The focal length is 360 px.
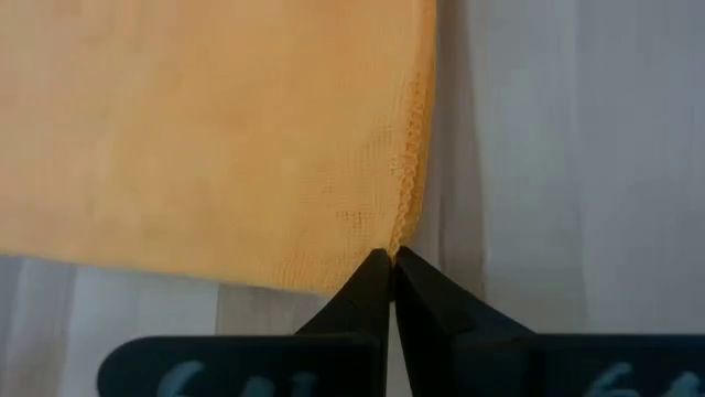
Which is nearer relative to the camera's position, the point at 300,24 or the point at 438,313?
the point at 438,313

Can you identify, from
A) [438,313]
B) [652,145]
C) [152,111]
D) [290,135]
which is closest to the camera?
[438,313]

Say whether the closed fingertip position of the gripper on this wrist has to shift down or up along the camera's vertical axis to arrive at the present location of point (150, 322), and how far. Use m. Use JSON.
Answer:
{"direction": "down", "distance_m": 0.034}

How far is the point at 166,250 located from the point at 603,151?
6.50 inches

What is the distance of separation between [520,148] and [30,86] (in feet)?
0.79

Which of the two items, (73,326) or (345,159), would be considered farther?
(73,326)

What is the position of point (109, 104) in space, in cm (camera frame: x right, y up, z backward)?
(-11.9, 4.7, -17.0)

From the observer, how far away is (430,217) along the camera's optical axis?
0.12 metres

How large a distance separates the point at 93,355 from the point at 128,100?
0.12m

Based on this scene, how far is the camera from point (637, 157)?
10.6 cm

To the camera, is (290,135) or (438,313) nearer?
(438,313)

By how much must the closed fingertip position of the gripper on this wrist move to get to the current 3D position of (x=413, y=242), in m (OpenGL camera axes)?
(0.010, 0.005, -0.015)

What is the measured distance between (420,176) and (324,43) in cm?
6.7

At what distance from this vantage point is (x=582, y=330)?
10.5cm

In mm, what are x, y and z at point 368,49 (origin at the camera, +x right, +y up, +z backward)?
(5, 58, -134)

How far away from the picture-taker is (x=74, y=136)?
173 mm

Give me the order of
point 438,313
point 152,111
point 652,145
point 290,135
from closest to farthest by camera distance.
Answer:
point 438,313 < point 652,145 < point 290,135 < point 152,111

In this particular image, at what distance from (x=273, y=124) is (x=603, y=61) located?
0.12 metres

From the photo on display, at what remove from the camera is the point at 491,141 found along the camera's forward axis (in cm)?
12.0

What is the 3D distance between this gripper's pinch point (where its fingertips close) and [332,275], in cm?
2.5

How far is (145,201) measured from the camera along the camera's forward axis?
0.511ft

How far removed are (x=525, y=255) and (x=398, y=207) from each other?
0.142 ft

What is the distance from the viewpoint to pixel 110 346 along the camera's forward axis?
0.16m

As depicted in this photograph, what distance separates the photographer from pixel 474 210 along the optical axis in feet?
0.39

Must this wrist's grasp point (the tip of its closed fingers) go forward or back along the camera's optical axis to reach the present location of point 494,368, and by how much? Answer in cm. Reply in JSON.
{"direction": "back", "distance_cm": 6.6}

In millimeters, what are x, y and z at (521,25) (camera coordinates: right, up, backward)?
(58, 61, -123)

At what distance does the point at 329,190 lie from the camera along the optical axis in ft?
0.43
